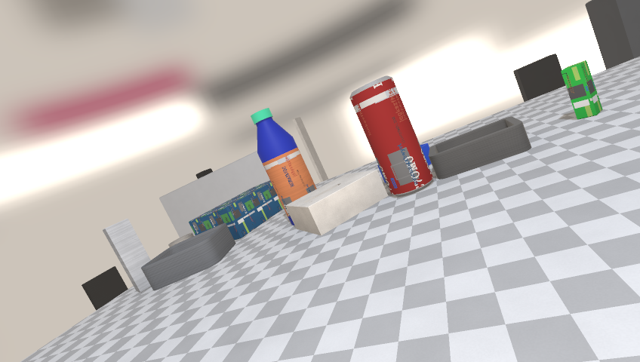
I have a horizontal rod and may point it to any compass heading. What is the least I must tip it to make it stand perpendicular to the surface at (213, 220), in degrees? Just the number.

0

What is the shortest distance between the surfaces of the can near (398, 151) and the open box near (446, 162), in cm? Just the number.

0.4

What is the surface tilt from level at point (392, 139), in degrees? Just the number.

90

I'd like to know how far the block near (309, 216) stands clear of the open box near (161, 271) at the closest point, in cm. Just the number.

12.3

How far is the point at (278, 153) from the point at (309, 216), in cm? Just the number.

12.1

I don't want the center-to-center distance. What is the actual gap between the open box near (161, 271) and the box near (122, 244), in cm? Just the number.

0.8

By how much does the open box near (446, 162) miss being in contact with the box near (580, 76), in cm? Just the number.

5.8

